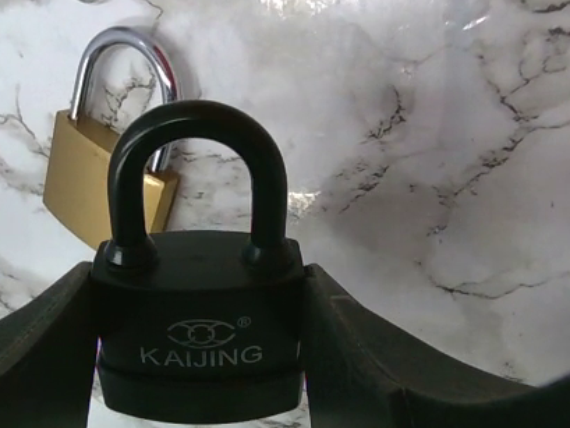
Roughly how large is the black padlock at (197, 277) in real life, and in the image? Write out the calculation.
Physical size ≈ 7.8 cm
Endpoints: (197, 101), (197, 423)
Size in pixels = 423 - 101 = 322 px
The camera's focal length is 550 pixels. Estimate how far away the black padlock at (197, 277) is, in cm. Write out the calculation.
Distance = focal length × physical size / size in pixels = 550 × 7.8 / 322 = 13.3 cm
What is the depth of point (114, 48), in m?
0.233
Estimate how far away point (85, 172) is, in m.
0.240
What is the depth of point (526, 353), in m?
0.176
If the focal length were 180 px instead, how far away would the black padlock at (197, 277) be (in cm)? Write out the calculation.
Distance = focal length × physical size / size in pixels = 180 × 7.8 / 322 = 4.4 cm
